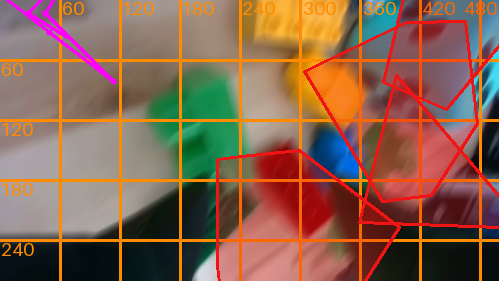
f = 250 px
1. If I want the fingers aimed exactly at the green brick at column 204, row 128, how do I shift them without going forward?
3.2 cm to the left and 2.1 cm up
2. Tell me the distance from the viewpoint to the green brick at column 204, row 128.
~12.1 cm
